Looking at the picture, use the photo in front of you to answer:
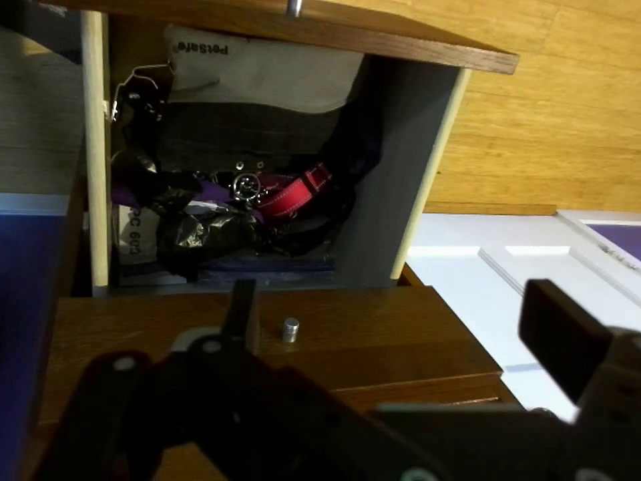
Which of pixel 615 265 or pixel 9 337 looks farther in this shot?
pixel 615 265

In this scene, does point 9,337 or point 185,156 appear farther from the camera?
point 9,337

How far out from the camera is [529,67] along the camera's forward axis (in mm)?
1590

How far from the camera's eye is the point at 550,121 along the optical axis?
5.701 feet

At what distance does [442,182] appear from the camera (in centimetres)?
174.8

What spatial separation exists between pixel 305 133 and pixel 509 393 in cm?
30.1

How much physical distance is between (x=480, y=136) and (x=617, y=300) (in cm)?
66.4

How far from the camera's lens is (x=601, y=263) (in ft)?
5.741

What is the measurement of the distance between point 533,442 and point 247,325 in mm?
70

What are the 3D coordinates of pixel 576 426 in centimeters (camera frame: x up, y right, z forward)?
(-3.0, 4.1, 8.1)

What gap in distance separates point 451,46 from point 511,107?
4.621 feet

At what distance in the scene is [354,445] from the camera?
76mm

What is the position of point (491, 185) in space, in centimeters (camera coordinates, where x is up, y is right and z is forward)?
(20.1, 62.0, 182.2)

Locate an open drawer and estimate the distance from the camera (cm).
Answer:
(423,181), 46.6 cm

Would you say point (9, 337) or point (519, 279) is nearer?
point (9, 337)

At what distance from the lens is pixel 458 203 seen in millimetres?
1824

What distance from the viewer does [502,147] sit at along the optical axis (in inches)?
68.46

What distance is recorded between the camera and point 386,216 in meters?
0.524
